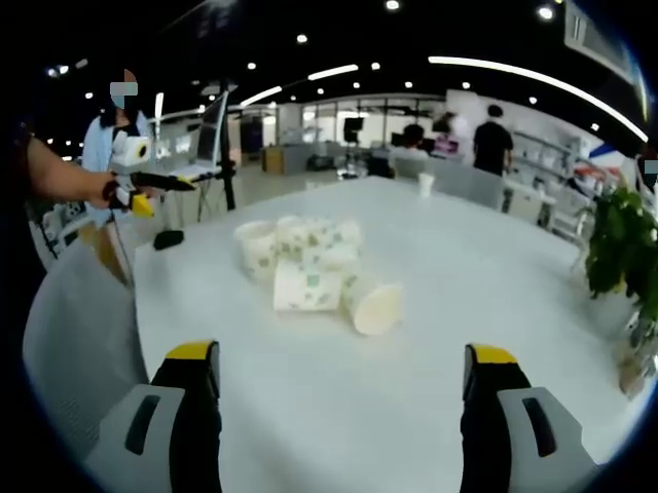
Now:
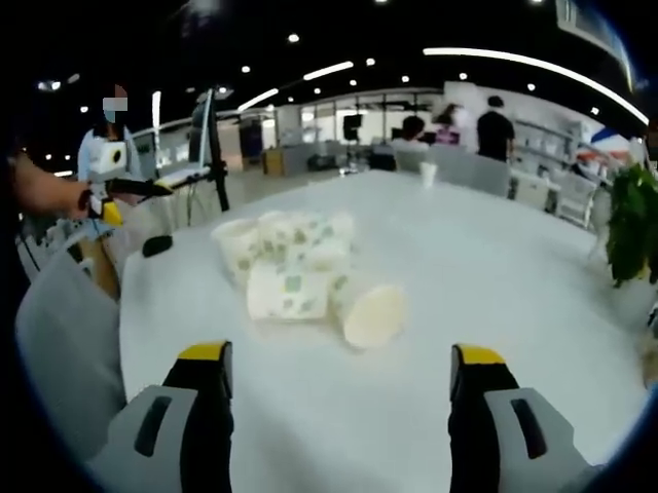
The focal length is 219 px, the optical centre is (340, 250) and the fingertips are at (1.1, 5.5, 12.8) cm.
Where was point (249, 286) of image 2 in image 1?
[275, 281]
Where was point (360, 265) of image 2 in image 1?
[365, 266]
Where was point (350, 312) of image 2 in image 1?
[359, 306]
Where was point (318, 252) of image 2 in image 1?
[331, 255]
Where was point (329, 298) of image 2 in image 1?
[341, 293]
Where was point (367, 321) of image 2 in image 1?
[373, 314]
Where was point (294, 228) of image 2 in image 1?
[308, 233]
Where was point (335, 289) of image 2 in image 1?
[347, 286]
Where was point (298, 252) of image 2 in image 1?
[313, 254]
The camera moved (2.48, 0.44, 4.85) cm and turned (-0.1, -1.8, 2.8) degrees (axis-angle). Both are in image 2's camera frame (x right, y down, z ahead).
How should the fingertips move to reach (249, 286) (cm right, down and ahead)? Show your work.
Same point in image 1: (275, 281)
Lens distortion: too large to triangulate
Estimated depth ≈ 20.4 cm
Right of the camera ≈ -9.1 cm
Down from the camera ≈ 3.6 cm
From the fingertips = (right, down, depth) - fingertips = (-9.1, 3.6, 20.4) - (1.1, 5.5, 12.8) = (-10.2, -1.9, 7.6) cm
Between the fingers? no
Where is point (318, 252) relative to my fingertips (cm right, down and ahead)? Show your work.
Same point in image 1: (331, 255)
Lens distortion: small
With the camera's turn undone = (331, 255) rotated by (0.1, 1.8, -2.8) degrees = (338, 255)
Parallax in x = 338 - 318 = 20 px
Pixels from centre = 338 - 340 = -2 px
Depth = (focal length · move right - pixels from centre · move ahead) / parallax = (219 · 2.48 - (-2) · 4.85) / 20 = (543.12 - (-9.7)) / 20 = 552.82 / 20 = 27.6 cm
Right of the camera = (x - centre x) · depth / focal length = (318 - 340) · 27.6 / 219 = -2.8 cm
Down from the camera = (y - centre y) · depth / focal length = (252 - 250) · 27.6 / 219 = 0.3 cm
From the fingertips = (right, down, depth) - fingertips = (-2.8, 0.3, 27.6) - (1.1, 5.5, 12.8) = (-3.9, -5.2, 14.8) cm
Between the fingers? no
